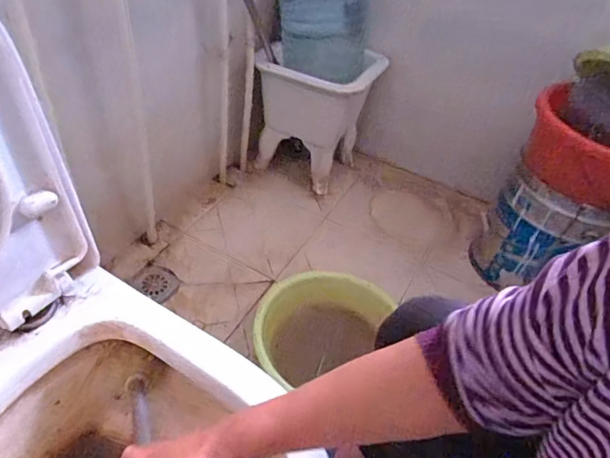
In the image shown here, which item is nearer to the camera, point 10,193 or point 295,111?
point 10,193

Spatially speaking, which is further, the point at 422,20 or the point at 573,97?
the point at 422,20

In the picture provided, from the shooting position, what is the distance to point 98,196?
98.6 cm

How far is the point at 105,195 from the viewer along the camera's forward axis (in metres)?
0.996

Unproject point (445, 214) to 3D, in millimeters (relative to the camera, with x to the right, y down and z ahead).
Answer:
(398, -40, 1306)

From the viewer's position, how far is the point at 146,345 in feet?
1.755

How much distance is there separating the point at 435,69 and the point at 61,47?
97.7 centimetres

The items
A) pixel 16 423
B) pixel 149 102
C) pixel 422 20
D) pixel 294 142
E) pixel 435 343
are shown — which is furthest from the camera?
pixel 294 142

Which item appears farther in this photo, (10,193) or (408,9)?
(408,9)

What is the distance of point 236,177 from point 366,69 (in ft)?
1.607

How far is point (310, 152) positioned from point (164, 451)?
106.8 cm

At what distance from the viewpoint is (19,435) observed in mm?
491

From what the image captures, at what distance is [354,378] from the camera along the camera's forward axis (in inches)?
15.41

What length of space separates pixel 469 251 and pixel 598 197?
1.157ft

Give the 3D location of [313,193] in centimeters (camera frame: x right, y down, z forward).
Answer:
(2.0, -10.6, 133.9)

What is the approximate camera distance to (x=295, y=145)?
1.320 metres

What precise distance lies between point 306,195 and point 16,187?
37.81 inches

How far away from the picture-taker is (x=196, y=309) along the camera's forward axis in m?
0.995

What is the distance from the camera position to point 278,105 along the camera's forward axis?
1240mm

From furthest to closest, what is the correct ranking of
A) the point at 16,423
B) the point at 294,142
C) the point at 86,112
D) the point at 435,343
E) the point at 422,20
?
the point at 294,142
the point at 422,20
the point at 86,112
the point at 16,423
the point at 435,343

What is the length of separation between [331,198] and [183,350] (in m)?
0.891

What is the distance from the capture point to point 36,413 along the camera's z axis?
510 mm

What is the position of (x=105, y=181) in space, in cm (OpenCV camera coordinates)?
(-46.3, -11.1, 97.8)
